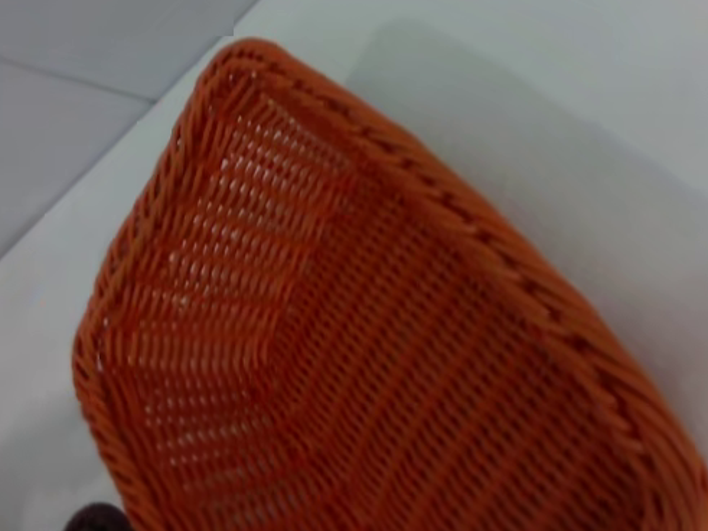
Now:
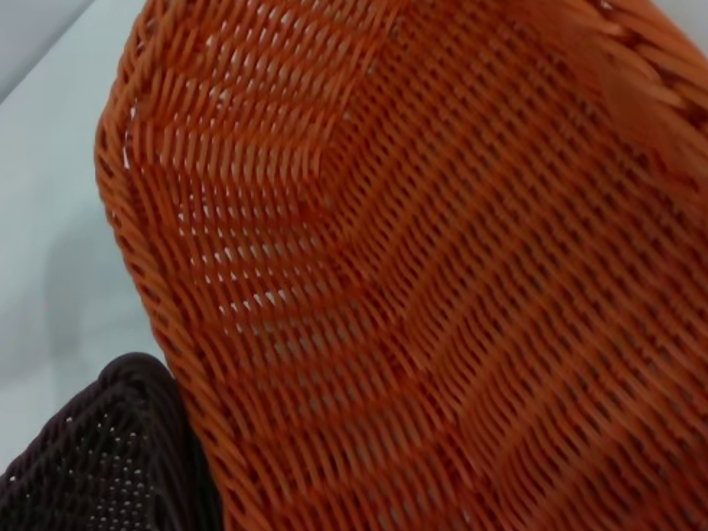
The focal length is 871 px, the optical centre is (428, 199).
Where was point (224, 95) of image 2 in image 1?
[184, 301]
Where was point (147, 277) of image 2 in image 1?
[119, 463]
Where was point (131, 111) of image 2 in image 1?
[104, 321]
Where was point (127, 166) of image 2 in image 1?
[100, 369]
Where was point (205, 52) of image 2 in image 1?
[168, 266]
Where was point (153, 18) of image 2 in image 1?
[125, 242]
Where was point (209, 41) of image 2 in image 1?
[172, 257]
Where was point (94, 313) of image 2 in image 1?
[64, 508]
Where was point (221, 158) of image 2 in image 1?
[182, 355]
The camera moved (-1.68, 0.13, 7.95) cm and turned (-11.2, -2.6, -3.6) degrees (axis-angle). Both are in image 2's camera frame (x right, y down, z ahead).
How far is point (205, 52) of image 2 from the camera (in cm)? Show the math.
Match in image 1: (168, 266)
Lens distortion: small
Corrected for the turn = (168, 266) rotated by (11.2, 2.6, 3.6) degrees = (211, 80)
Disparity in y = 80 − 52 = 28 px
Pixels from centre = 80 − 199 = -119 px
Depth = (focal length × move down − pixels from centre × move ahead) ÷ disparity = (871 × 0.13 − (-119) × 7.95) ÷ 28 = (113.23 − (-946.05)) ÷ 28 = 1059.28 ÷ 28 = 37.8 cm
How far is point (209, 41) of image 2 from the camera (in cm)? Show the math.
Match in image 1: (172, 257)
Lens distortion: small
Corrected for the turn = (172, 257) rotated by (11.2, 2.6, 3.6) degrees = (215, 71)
Disparity in y = 71 − 41 = 30 px
Pixels from centre = 71 − 199 = -128 px
Depth = (focal length × move down − pixels from centre × move ahead) ÷ disparity = (871 × 0.13 − (-128) × 7.95) ÷ 30 = (113.23 − (-1017.6)) ÷ 30 = 1130.83 ÷ 30 = 37.7 cm
